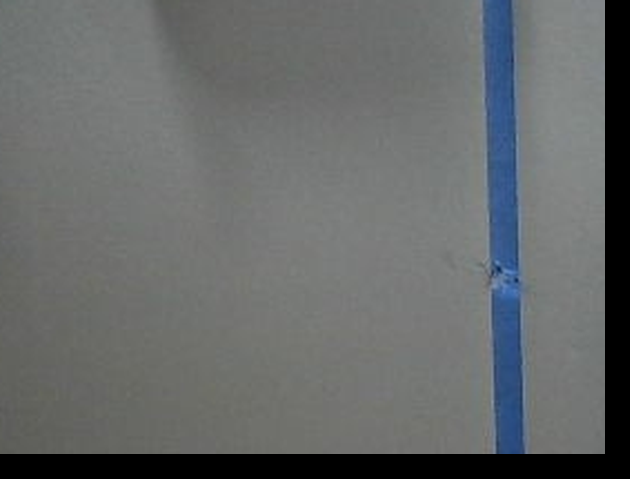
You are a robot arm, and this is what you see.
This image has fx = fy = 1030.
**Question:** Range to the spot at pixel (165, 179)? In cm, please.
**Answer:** 36 centimetres

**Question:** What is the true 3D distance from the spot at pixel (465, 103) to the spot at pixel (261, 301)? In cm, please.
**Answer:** 10 centimetres

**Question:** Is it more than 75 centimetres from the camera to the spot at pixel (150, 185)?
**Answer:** No

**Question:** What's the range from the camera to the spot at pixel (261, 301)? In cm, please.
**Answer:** 36 centimetres

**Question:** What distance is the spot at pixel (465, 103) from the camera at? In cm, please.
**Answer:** 35 centimetres

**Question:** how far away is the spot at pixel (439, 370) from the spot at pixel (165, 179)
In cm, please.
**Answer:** 11 centimetres

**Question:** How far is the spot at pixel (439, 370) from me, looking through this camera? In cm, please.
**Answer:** 35 centimetres

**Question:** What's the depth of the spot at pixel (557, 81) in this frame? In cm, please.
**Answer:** 34 centimetres

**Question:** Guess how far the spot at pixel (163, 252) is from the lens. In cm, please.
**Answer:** 36 centimetres

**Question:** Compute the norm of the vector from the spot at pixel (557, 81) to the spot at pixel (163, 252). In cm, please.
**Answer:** 14 centimetres

